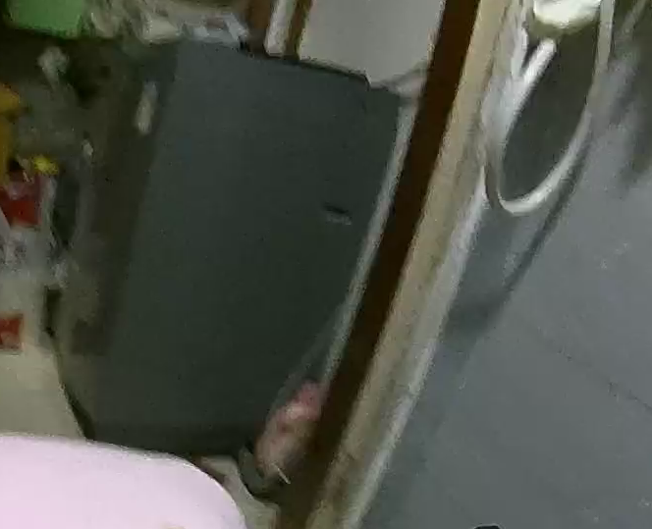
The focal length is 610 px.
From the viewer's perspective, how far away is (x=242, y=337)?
1.202m

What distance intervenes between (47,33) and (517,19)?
4.146ft

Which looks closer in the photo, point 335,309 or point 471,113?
point 471,113

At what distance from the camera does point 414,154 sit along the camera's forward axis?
950 millimetres

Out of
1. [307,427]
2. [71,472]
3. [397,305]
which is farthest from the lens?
[307,427]

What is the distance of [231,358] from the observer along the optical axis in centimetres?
120.7

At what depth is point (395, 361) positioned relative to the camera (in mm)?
931

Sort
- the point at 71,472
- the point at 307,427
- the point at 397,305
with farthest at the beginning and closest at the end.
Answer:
the point at 307,427
the point at 397,305
the point at 71,472

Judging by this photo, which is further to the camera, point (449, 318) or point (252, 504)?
point (252, 504)

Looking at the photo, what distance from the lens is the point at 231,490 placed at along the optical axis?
1.193m

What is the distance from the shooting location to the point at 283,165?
114.3cm

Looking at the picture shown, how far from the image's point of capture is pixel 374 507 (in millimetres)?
1001

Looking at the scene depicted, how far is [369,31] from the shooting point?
4.810 feet

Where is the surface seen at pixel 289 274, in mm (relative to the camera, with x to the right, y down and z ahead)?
(-74, 20, 1217)

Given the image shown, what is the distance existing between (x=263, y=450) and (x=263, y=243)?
448 mm

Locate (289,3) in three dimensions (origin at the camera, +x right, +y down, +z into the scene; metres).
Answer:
(-0.083, -0.854, 1.839)

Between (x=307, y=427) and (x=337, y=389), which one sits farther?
(x=307, y=427)

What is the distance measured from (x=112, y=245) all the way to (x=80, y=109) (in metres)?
0.574

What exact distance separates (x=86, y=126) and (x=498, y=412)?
4.086 feet

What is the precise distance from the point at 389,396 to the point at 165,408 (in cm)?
49.4

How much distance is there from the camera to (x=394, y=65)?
1.348 m

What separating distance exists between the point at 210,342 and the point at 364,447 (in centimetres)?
39.0

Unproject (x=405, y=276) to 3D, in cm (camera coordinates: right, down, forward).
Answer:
(12.2, 1.6, 92.6)
